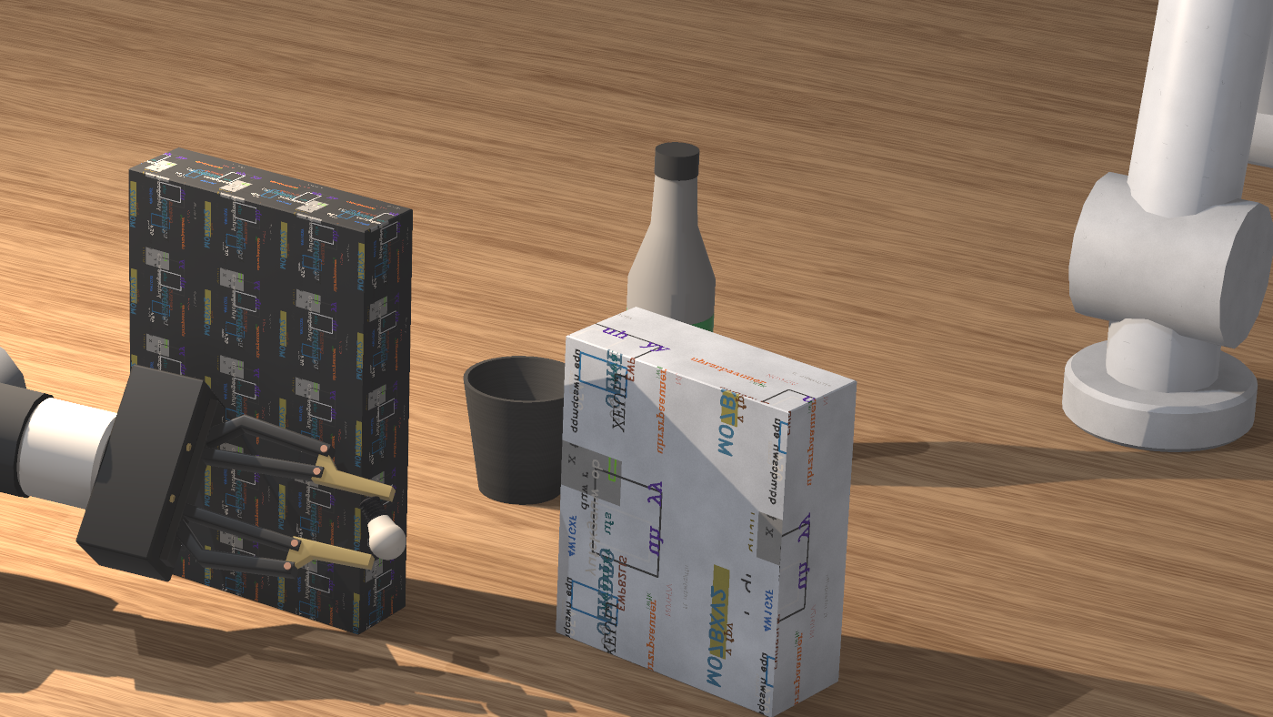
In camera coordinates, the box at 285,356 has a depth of 2.7 m.
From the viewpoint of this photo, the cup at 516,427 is 2.9 m away.
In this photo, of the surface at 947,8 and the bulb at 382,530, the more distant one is the surface at 947,8.
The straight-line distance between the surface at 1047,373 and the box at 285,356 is 0.7 m.
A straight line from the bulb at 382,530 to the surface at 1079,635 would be 0.5 m long.
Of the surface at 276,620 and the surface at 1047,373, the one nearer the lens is the surface at 276,620.
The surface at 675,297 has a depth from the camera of 2.9 m.
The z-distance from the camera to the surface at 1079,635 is 2.8 m.
